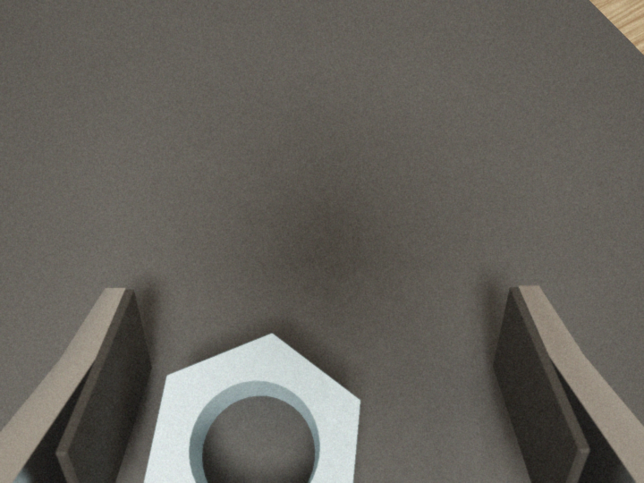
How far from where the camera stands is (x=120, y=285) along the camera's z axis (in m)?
0.147

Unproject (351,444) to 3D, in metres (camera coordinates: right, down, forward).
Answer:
(0.006, 0.039, 0.116)

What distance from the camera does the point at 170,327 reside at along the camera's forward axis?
0.143m

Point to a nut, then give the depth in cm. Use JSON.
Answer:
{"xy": [242, 380], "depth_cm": 11.9}

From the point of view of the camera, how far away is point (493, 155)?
16.7cm

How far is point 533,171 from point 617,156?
0.084ft

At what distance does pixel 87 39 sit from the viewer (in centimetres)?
17.4

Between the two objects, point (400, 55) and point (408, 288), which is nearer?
point (408, 288)

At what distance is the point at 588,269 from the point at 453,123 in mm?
54

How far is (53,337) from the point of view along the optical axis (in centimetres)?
14.1

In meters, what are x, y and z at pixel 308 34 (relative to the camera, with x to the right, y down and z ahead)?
(-0.004, -0.062, 0.179)

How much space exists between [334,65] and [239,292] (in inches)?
2.90

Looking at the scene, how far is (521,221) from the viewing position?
16.0 centimetres

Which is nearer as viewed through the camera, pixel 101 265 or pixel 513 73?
pixel 101 265

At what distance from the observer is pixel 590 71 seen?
180mm

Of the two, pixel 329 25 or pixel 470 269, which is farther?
pixel 329 25

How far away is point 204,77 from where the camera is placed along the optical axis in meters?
0.171
